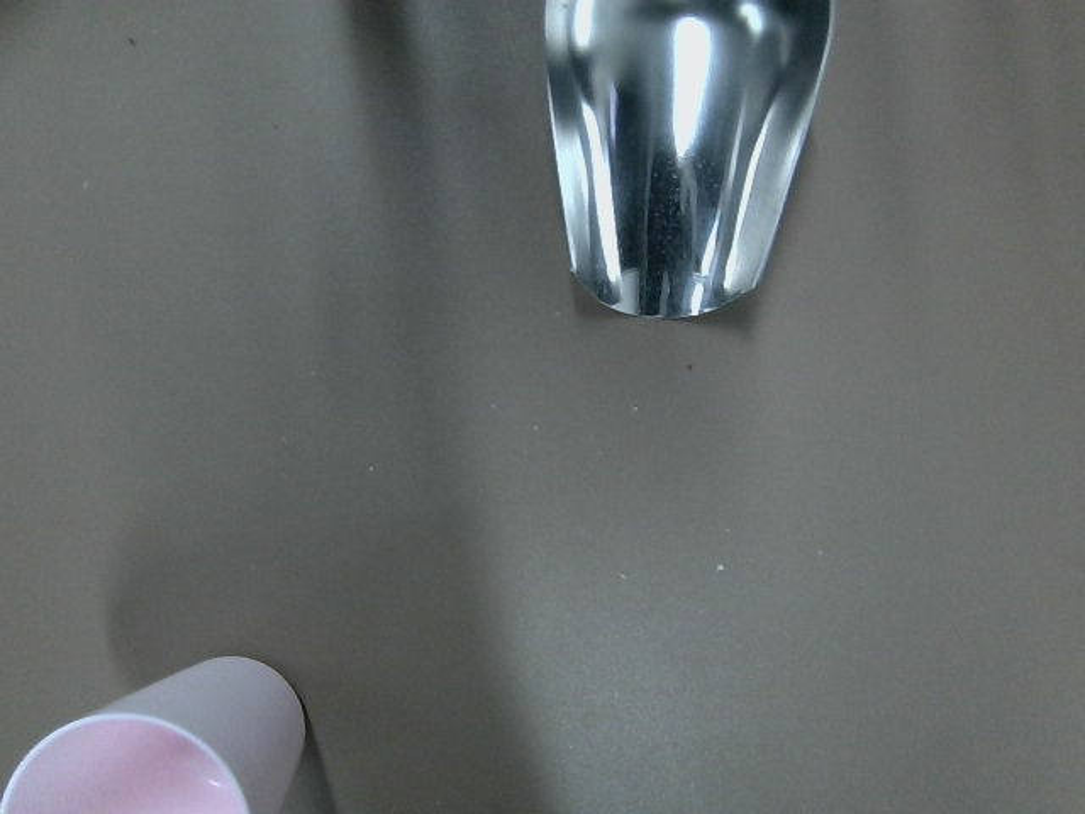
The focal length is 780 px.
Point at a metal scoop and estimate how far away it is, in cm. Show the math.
Location: (684, 97)
Edge pixels: (558, 158), (797, 158)
Size in pixels = 797 − 558 = 239 px
Physical size ≈ 8.4 cm
Depth = focal length × physical size ÷ size in pixels = 780 × 8.4 ÷ 239 = 27.4 cm
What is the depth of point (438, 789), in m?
0.314
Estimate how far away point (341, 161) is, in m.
0.305
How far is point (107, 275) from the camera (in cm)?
30.8
